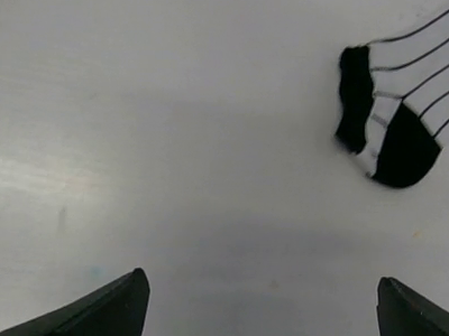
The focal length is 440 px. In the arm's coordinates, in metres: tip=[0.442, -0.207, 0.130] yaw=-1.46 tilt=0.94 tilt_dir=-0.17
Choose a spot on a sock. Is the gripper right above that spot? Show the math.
Sock: at (417, 86)
Going straight down, the gripper lands at: (198, 263)
Gap right in the picture ≈ 0.143 m
Gap up in the picture ≈ 0.119 m
Picture right, in the arm's axes = (cos(yaw), sin(yaw)) = (cos(-1.46), sin(-1.46)) = (0.111, -0.994)
Picture up, in the arm's axes = (-sin(yaw), cos(yaw)) = (0.994, 0.111)
Move = gap right * picture right + gap up * picture up = 0.143 * (0.111, -0.994) + 0.119 * (0.994, 0.111) = (0.134, -0.129) m
Goal = tip + move = (0.442, -0.207) + (0.134, -0.129) = (0.576, -0.336) m
Length of the move = sqrt(0.134^2 + (-0.129)^2) = 0.186 m
Lined up (within 0.02 m)? 0.186 >= 0.02, so no
